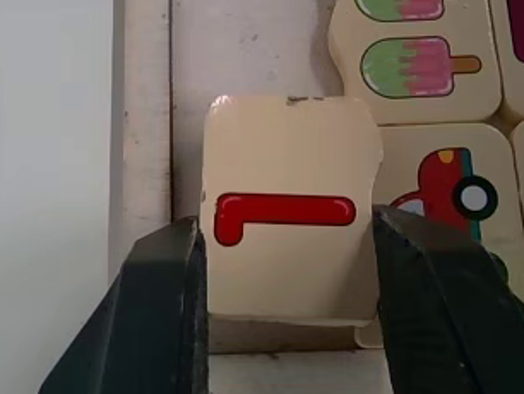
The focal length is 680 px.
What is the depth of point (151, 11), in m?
0.125
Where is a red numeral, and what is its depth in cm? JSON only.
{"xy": [237, 208], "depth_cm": 9.9}
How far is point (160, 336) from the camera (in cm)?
6.9
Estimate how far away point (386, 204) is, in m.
0.110
